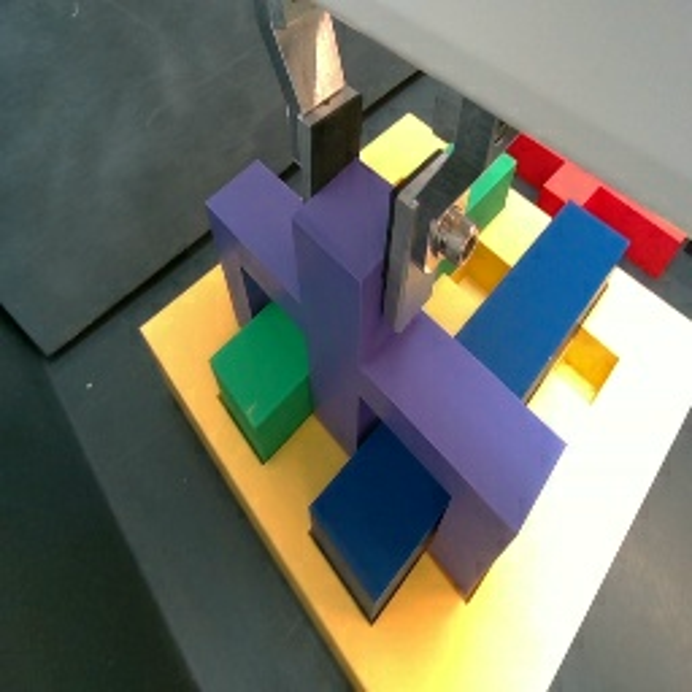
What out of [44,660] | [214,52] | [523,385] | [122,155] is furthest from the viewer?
[214,52]

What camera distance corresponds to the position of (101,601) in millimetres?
192

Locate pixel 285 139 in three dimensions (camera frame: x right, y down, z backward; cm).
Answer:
(-4.6, -13.8, -37.0)

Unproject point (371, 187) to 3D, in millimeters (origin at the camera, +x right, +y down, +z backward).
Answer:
(11, -40, -139)

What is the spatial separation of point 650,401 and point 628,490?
1.71 inches

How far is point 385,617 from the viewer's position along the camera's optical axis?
0.174 meters

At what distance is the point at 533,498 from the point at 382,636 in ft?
0.263

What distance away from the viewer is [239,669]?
0.212m

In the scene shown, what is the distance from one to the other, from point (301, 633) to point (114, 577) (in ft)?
0.319

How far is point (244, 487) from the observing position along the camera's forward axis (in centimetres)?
19.9

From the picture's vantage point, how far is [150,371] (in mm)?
292

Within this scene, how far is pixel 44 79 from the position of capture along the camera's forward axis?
0.920ft

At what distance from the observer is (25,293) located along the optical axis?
0.282 m

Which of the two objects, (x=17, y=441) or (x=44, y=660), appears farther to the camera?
(x=17, y=441)

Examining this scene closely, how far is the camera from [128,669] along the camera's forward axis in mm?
179

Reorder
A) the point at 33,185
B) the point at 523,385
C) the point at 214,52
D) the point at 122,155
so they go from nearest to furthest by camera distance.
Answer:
1. the point at 523,385
2. the point at 33,185
3. the point at 122,155
4. the point at 214,52

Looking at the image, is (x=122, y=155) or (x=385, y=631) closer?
(x=385, y=631)

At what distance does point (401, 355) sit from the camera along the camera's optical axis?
0.151 metres

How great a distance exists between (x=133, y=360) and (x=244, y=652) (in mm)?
167

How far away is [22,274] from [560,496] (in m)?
0.338

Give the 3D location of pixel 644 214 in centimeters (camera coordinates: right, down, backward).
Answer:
(22.7, -7.5, -31.0)

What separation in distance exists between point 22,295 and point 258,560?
0.684ft

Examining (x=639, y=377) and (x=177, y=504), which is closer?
(x=639, y=377)
